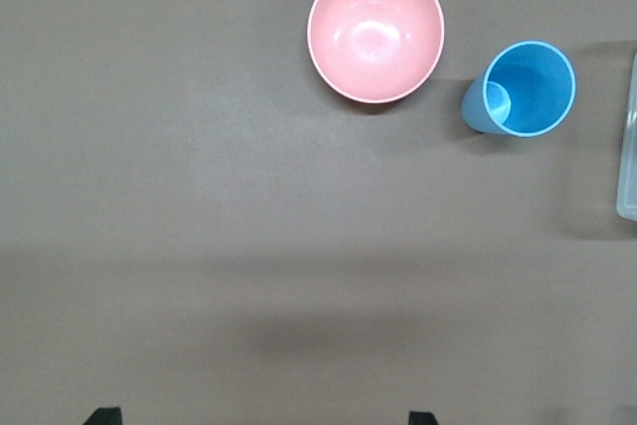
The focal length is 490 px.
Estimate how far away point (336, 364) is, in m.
0.575
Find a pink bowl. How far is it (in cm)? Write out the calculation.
Location: (375, 29)
Endpoints: (307, 31), (443, 31)
Apparent span = 443 - 307 = 136 px
Real span ≈ 13.4 cm
Depth = focal length × real span / apparent span = 490 × 13.4 / 136 = 48.3 cm
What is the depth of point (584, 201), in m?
0.549
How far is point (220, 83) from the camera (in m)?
0.535
